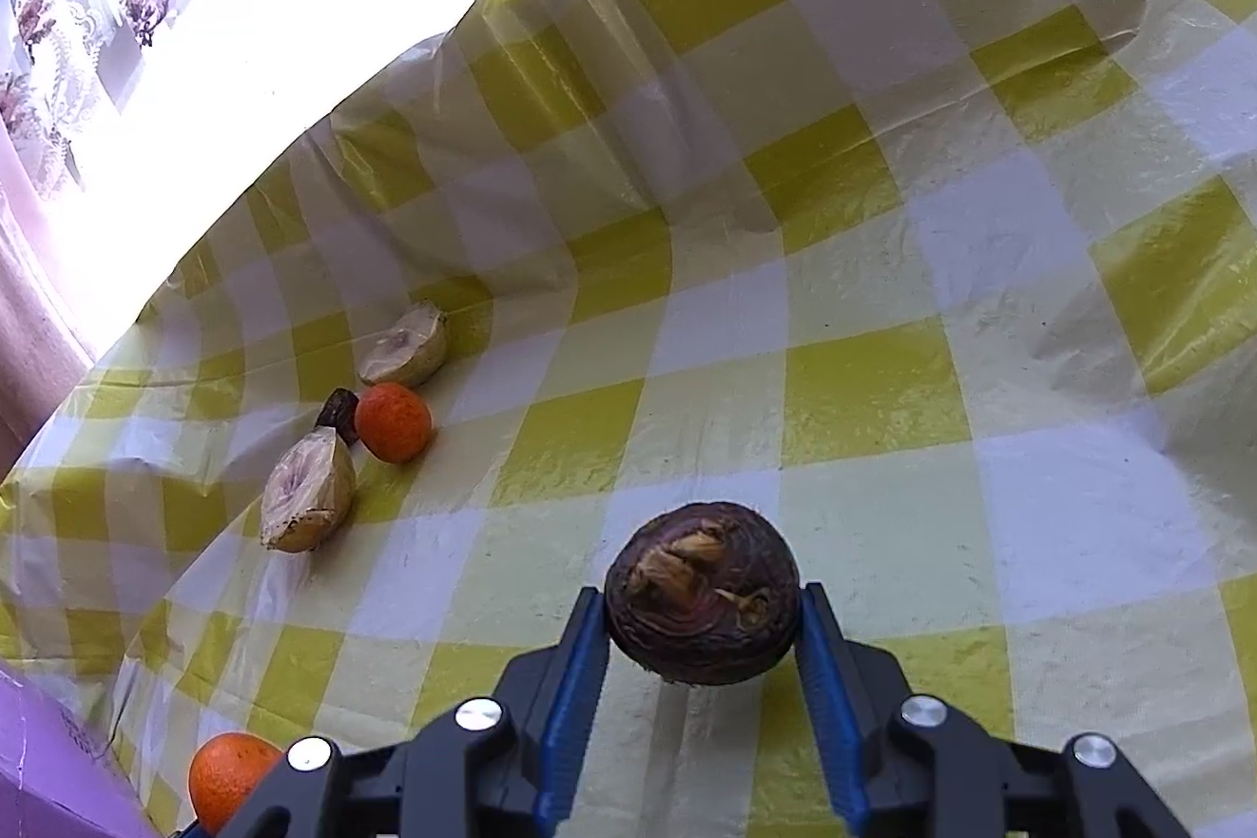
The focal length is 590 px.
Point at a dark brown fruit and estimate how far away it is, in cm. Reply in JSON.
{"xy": [704, 591], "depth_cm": 11.0}
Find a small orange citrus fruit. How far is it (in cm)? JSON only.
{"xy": [392, 419], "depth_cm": 24.3}
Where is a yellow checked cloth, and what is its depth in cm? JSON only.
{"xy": [1015, 235], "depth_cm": 17.3}
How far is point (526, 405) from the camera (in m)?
0.250
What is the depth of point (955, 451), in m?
0.153
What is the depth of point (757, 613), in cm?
11.0
